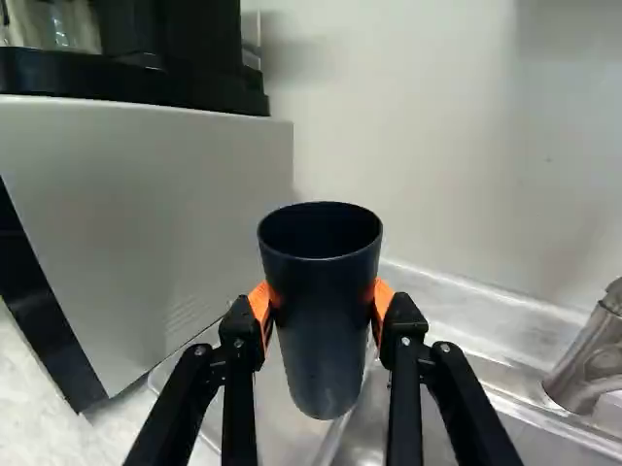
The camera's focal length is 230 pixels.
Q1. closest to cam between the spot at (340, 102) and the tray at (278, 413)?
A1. The tray at (278, 413) is nearer.

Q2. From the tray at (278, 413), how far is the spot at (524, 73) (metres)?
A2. They're about 0.577 m apart.

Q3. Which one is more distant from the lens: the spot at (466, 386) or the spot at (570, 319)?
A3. The farther one is the spot at (570, 319).

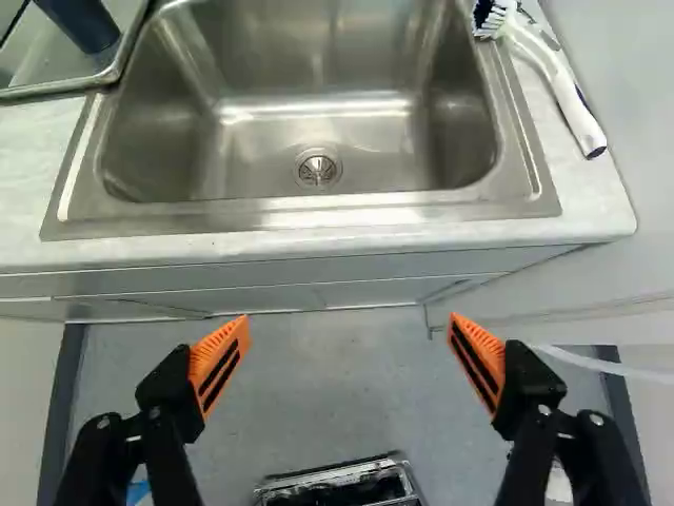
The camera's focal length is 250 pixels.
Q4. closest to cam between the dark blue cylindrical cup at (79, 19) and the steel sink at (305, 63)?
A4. The dark blue cylindrical cup is nearer.

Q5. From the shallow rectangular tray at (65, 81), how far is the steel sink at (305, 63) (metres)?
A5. They're about 0.398 m apart.

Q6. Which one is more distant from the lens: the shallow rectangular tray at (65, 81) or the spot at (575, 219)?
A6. The farther one is the shallow rectangular tray at (65, 81).

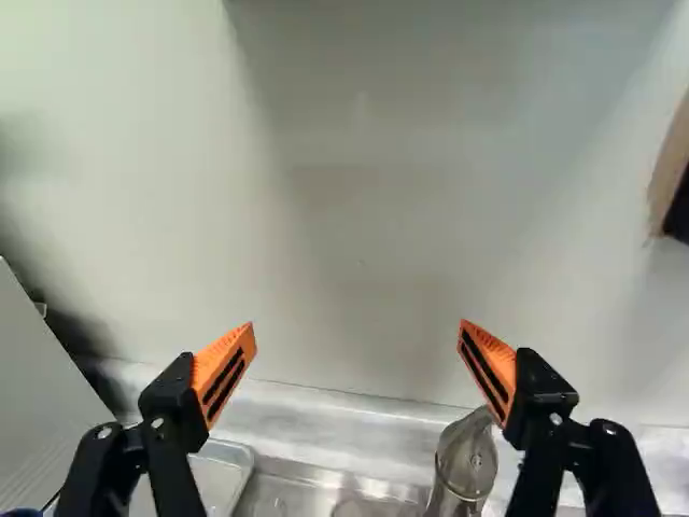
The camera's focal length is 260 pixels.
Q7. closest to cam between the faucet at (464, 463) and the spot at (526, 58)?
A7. The spot at (526, 58) is nearer.

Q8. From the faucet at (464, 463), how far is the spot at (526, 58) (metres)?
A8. They're about 0.295 m apart.

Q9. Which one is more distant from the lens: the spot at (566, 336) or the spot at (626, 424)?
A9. The farther one is the spot at (626, 424).

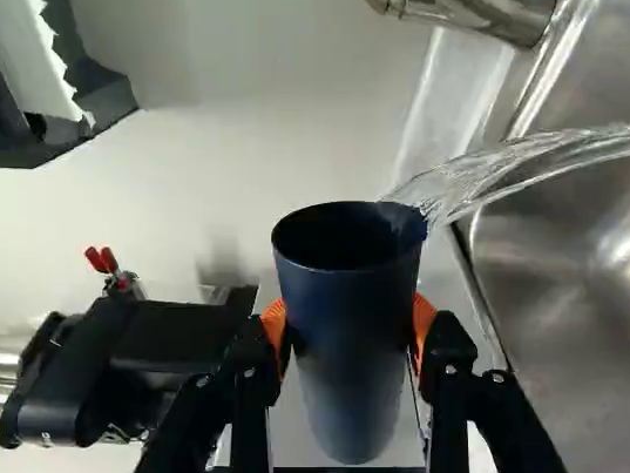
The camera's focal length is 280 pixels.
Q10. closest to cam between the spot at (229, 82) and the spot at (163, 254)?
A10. The spot at (229, 82) is nearer.

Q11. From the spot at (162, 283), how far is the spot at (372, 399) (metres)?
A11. They're about 0.772 m apart.

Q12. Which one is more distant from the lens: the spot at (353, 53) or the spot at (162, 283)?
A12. The farther one is the spot at (162, 283).

